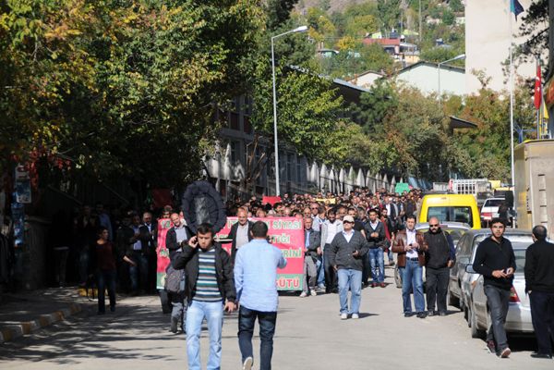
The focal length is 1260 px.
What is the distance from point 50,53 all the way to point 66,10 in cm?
193

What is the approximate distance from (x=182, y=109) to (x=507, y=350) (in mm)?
19687

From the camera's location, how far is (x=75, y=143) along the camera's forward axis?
92.1ft

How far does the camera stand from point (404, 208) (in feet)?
138

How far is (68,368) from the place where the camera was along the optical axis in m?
15.0

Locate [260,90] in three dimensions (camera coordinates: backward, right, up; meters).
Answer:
(-59.56, -0.76, 4.46)

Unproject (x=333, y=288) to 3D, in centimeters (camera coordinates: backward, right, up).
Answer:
(-2923, 131, -238)

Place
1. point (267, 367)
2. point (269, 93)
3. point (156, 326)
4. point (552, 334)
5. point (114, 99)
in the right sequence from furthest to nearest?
point (269, 93)
point (114, 99)
point (156, 326)
point (552, 334)
point (267, 367)

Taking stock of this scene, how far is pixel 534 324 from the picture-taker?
1666 centimetres

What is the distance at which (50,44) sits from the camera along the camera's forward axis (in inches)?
795

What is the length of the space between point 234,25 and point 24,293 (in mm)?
17934

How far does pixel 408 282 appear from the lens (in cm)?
2272

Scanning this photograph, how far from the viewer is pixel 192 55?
34.1 meters

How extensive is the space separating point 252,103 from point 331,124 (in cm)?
692

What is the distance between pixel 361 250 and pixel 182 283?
6.39 m

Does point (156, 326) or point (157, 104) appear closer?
point (156, 326)

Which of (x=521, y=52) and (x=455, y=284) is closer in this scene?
(x=455, y=284)

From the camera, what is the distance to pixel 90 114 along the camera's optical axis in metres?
27.4

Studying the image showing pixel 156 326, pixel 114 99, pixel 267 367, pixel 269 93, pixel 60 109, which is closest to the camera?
pixel 267 367

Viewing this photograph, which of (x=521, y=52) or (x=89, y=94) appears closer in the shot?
(x=89, y=94)

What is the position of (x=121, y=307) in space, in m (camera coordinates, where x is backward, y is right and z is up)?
(-25.14, -3.09, -2.43)

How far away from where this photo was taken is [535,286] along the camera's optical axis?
16.7m

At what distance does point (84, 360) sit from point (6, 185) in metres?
8.56
